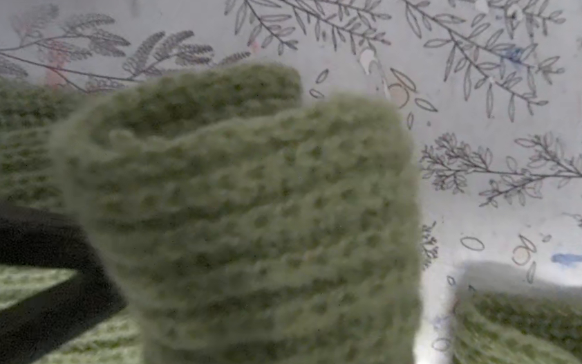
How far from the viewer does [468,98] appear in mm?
142

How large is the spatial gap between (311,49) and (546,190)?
0.287ft

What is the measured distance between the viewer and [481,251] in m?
0.149

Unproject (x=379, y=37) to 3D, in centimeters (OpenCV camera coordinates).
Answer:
(2.9, -4.3, 14.4)

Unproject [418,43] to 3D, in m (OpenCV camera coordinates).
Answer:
(0.041, -0.041, 0.142)

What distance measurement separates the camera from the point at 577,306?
142mm

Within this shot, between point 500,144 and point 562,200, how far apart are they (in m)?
0.027

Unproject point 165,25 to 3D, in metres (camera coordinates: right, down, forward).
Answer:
(-0.039, -0.047, 0.155)

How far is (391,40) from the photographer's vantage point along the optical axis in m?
0.143

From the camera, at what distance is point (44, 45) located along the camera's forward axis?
0.538ft

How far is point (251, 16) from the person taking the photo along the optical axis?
0.491ft

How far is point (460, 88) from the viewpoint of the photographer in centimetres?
14.2

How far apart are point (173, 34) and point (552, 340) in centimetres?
15.5

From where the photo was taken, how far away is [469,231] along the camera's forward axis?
0.149 m

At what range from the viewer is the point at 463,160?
14.5 cm
